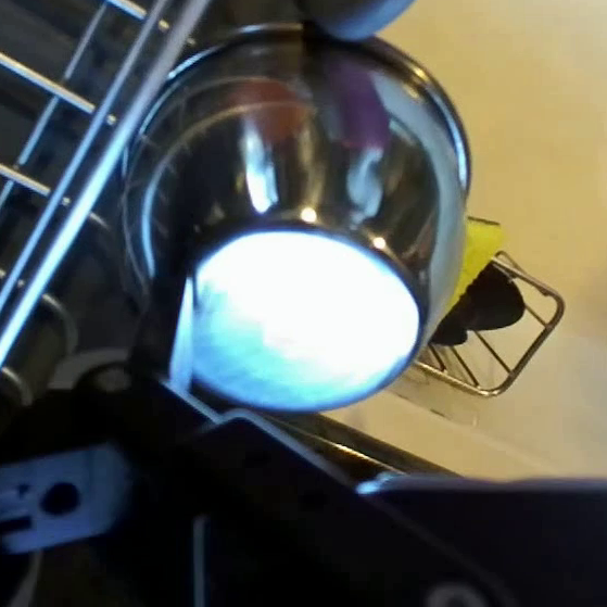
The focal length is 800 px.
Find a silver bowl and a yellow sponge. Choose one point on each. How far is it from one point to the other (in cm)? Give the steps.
Silver bowl: pixel (295, 163), depth ≈ 16.0 cm
Yellow sponge: pixel (484, 230), depth ≈ 38.3 cm
Gap across the image ≈ 10.5 cm
Depth gap = 38.3 − 16.0 = 22.3 cm
Distance = √(gap across the image² + depth gap²) = √(10.5² + 22.3²) = 24.6 cm
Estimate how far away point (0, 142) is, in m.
0.26
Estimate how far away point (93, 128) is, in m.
0.20
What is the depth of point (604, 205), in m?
0.58
